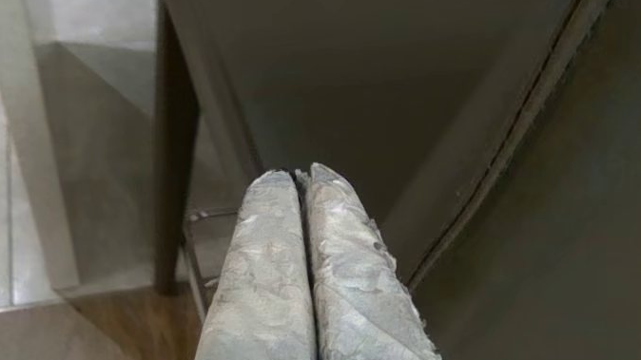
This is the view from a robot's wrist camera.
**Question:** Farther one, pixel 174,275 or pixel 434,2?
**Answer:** pixel 174,275

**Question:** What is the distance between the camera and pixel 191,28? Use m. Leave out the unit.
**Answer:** 0.414

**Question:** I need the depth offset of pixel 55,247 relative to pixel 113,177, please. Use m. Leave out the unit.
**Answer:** -0.222

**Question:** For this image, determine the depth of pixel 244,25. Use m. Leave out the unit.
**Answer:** 0.412

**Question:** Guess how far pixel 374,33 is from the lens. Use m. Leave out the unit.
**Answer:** 0.429

